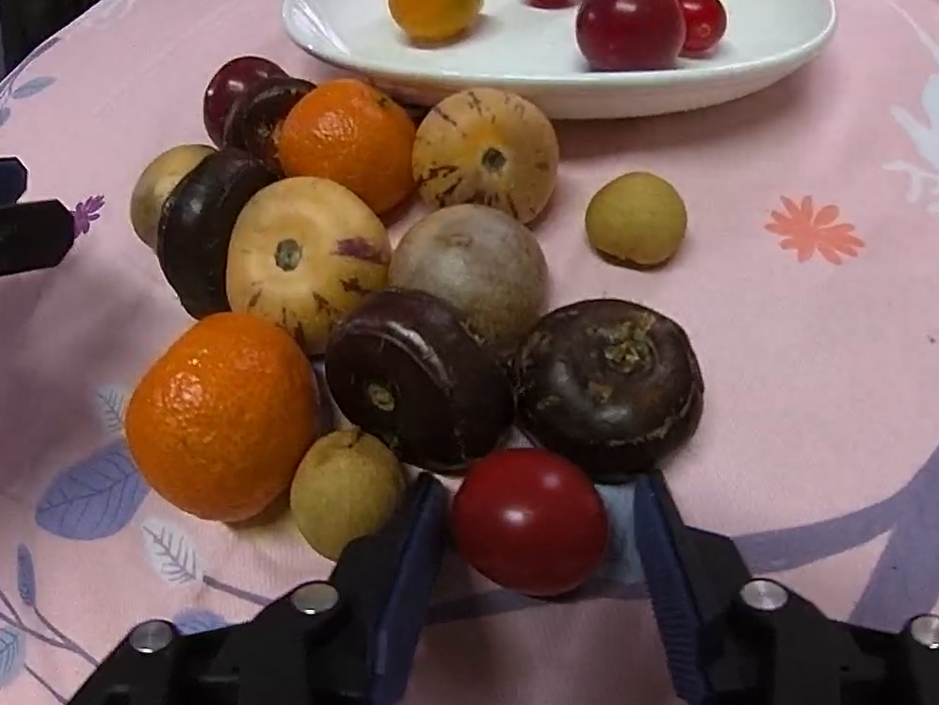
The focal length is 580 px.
Operator: Cropping in from just one edge, from which edge, bottom or top, would the red fruit at (526,515) survive longer than the small tan fruit at (159,178)?
Robot: top
Operator: Would pushing the yellow-green fruit at (348,484) to the right, as seen from the camera, move it toward the red fruit at (526,515)?
Robot: yes
Operator: The arm nudges the red fruit at (526,515) directly toward the small tan fruit at (159,178). In which image direction does the red fruit at (526,515) move, right or left?
Robot: left
Operator: Would the lens need a shorter focus distance for the small tan fruit at (159,178) than for the red fruit at (526,515)?
Robot: no
